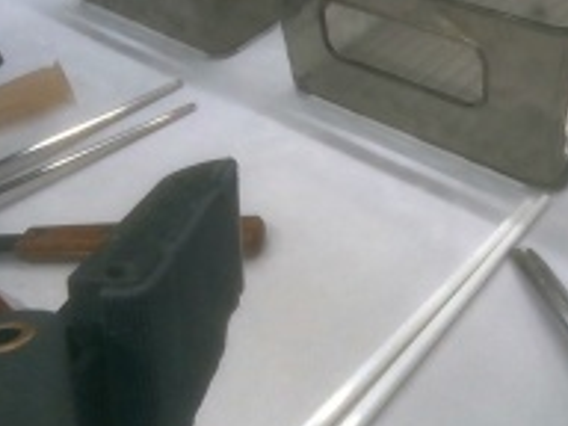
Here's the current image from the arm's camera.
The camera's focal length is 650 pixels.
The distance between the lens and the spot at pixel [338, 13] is 0.295 m.
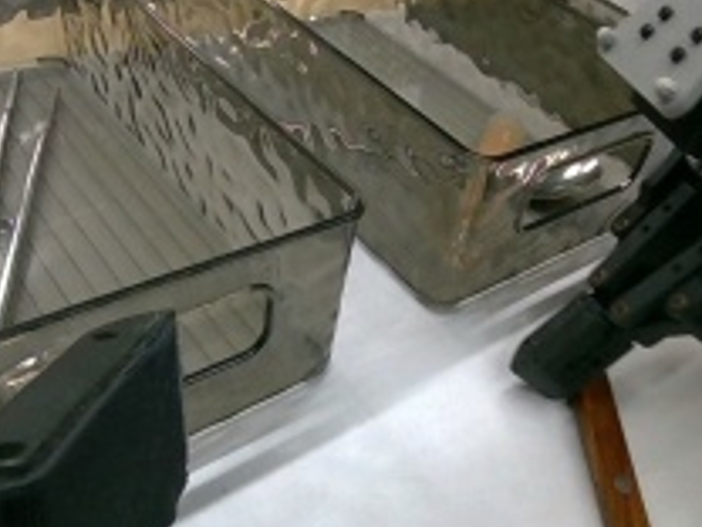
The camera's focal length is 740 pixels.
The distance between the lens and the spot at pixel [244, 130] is 0.275 m.
